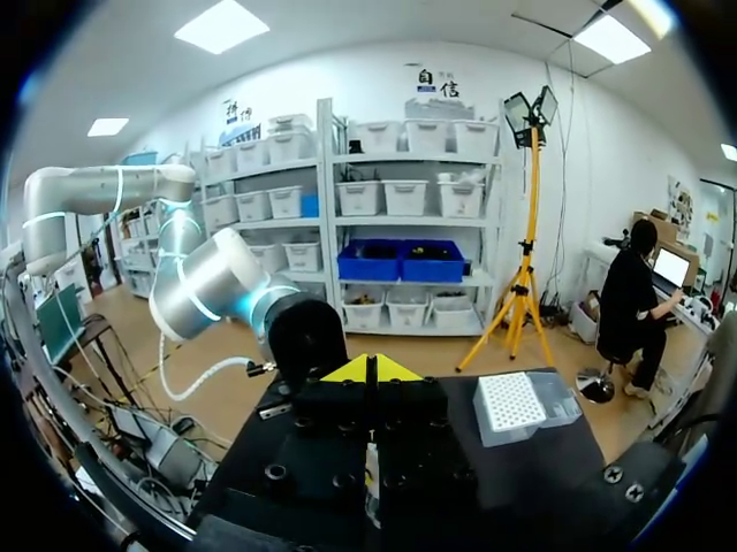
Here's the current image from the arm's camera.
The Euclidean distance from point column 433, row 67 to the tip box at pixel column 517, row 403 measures 2.33 m.
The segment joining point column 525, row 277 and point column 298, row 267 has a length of 1.64 m.
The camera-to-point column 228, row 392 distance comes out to 1.25 m.
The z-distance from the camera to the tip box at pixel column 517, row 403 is 0.32 m.
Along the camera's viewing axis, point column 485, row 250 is 1.89 m out.
